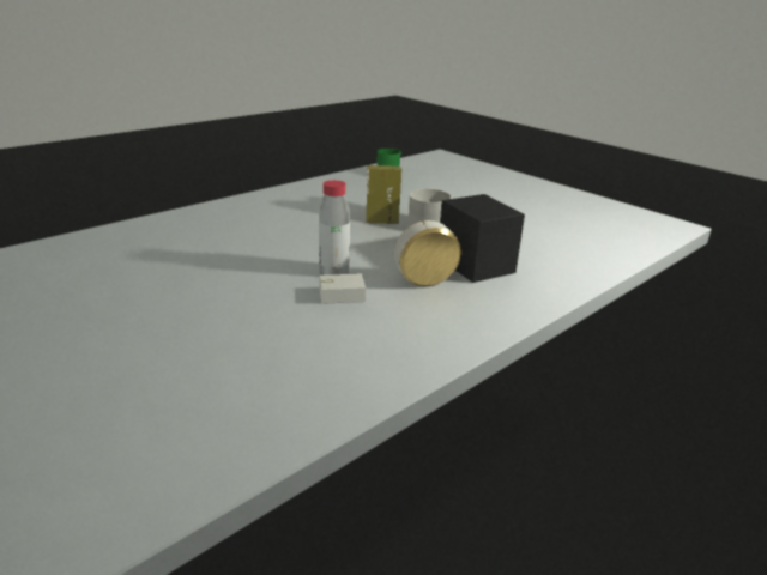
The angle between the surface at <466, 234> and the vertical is 0 deg.
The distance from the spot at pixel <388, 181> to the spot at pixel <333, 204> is 9 inches.
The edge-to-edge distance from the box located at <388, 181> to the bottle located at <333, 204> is 7 inches.
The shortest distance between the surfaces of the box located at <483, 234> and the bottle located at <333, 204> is 5 inches.
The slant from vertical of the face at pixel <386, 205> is 0 deg.
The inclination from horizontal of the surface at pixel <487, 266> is 90 deg.
